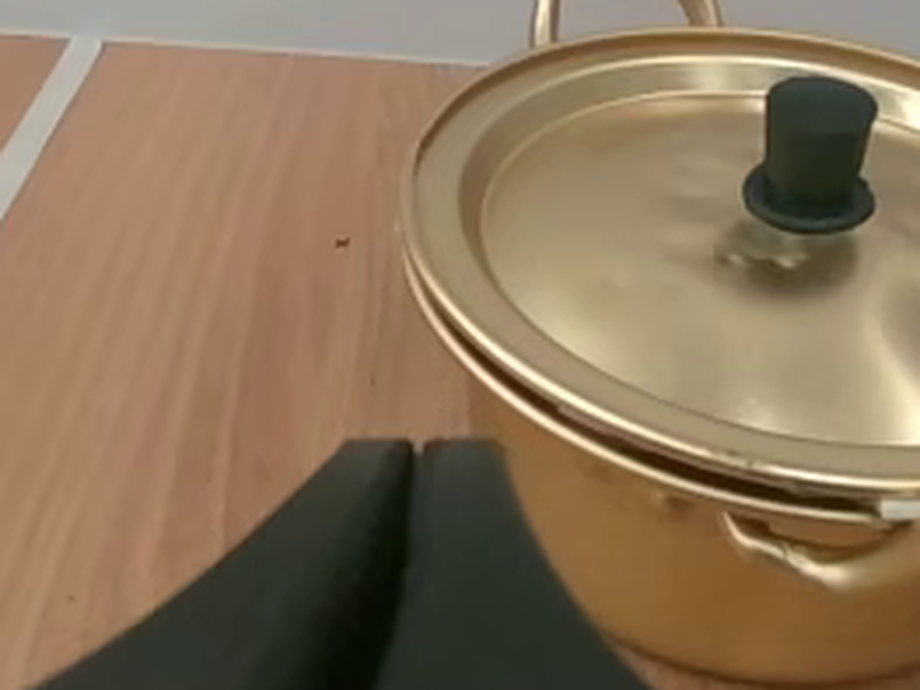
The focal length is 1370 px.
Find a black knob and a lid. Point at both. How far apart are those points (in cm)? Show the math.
Black knob: pixel (806, 190), depth ≈ 27.8 cm
Lid: pixel (781, 260), depth ≈ 27.1 cm
Offset in the image plane ≈ 1.5 cm
Depth offset = 27.8 − 27.1 = 0.7 cm
Distance = √(offset in the image plane² + depth offset²) = √(1.5² + 0.7²) = 1.7 cm
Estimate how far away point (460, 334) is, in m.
0.25
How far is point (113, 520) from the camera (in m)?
0.30
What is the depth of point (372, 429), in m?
0.33
